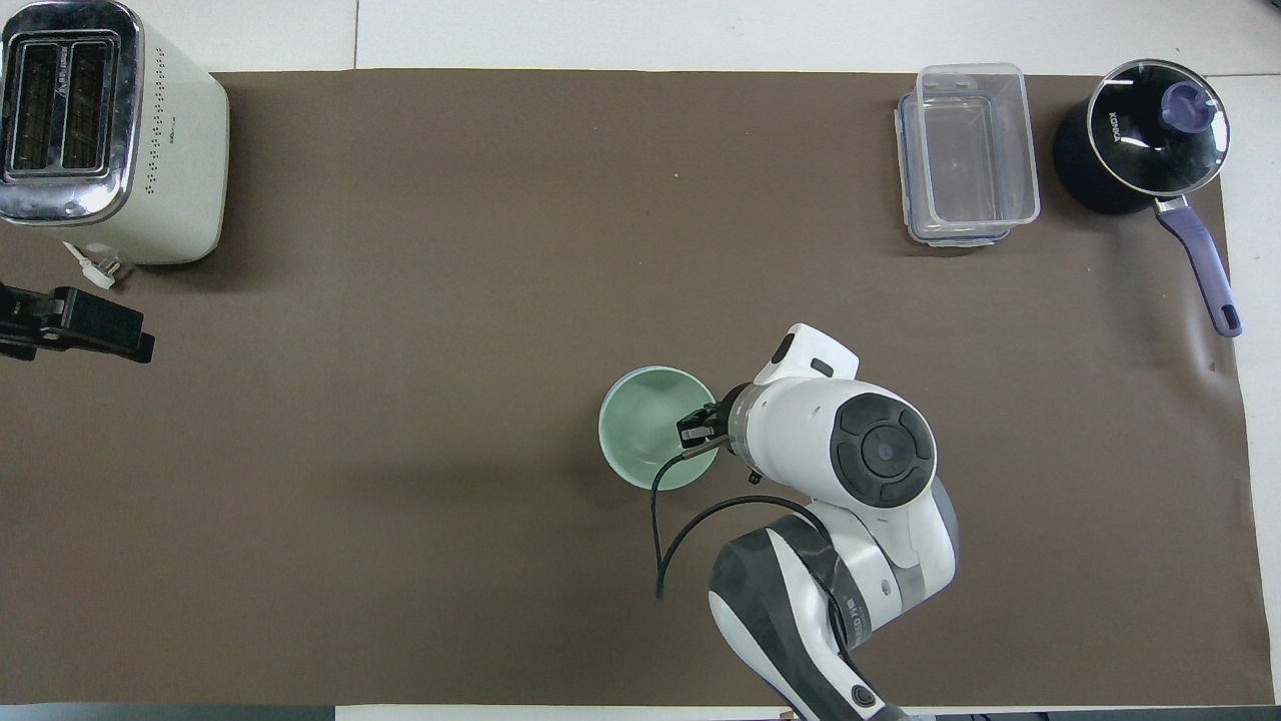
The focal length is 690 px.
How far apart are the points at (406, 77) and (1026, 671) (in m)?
1.065
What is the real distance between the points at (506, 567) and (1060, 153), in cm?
86.4
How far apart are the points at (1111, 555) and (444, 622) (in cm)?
81.1
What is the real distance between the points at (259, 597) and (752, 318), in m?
0.685
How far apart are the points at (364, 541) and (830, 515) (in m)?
0.600
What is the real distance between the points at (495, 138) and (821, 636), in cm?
71.7
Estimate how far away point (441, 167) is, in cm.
88.9
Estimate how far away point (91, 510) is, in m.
0.842
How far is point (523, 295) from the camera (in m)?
0.873
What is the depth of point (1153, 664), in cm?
81.4
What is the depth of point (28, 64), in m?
0.733
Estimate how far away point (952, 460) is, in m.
0.843
